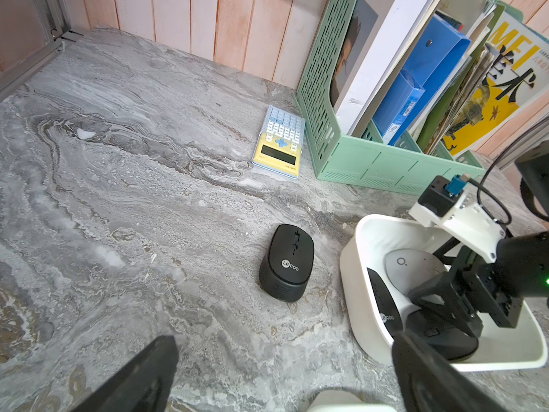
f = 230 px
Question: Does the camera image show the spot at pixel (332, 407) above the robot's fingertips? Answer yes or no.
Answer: No

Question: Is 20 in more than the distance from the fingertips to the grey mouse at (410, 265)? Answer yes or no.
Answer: Yes

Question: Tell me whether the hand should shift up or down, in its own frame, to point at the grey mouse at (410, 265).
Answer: Down

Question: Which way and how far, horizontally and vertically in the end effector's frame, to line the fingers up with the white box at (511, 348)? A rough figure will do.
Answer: Right: 28 cm / down: 18 cm

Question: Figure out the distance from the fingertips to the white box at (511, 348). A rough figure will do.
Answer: Approximately 35 cm

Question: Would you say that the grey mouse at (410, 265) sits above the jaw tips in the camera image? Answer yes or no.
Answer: Yes

